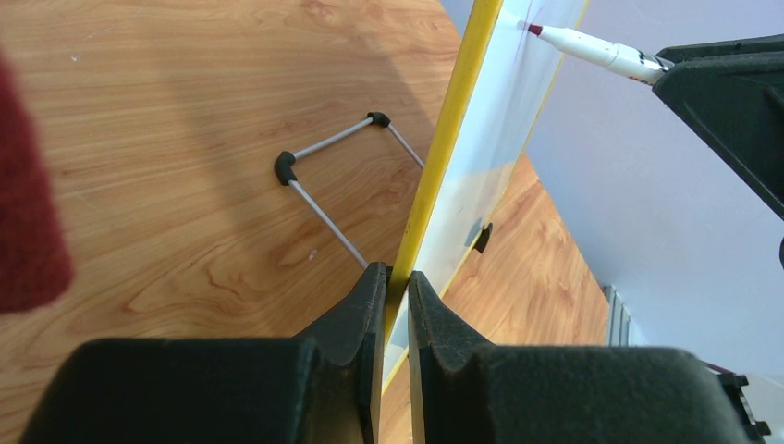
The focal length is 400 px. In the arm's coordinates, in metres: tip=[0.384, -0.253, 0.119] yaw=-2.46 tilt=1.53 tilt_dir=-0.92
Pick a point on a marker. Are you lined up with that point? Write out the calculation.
Marker: pixel (621, 59)
Going straight down, the gripper lands at: (397, 275)
Error right in the picture: about 0.024 m
Error up in the picture: about 0.063 m
Picture right, in the arm's axes = (cos(yaw), sin(yaw)) = (cos(-2.46), sin(-2.46)) = (-0.777, -0.630)
Picture up, in the arm's axes = (-sin(yaw), cos(yaw)) = (0.630, -0.777)
Move = error right * picture right + error up * picture up = 0.024 * (-0.777, -0.630) + 0.063 * (0.630, -0.777) = (0.021, -0.064) m
New position = tip + move = (0.384, -0.253) + (0.021, -0.064) = (0.405, -0.317) m
Distance to move = sqrt(0.021^2 + (-0.064)^2) = 0.067 m
Lined up (within 0.02 m)? 0.067 >= 0.02, so no
